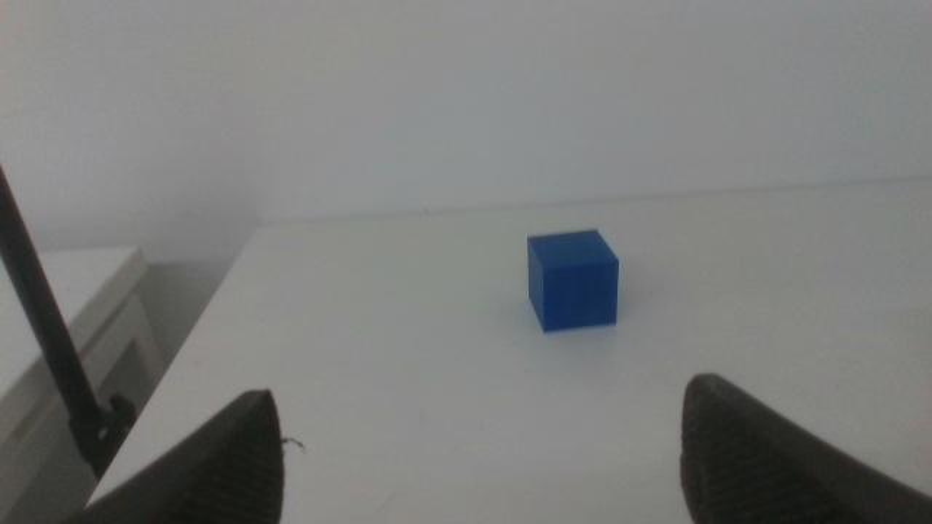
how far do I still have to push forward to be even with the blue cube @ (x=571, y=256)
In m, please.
0.302 meters
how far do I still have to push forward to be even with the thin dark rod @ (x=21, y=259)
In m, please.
0.289 meters
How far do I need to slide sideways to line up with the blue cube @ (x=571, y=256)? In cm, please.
6.6 centimeters to the right
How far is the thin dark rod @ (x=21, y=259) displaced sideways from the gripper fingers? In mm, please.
281 millimeters to the left
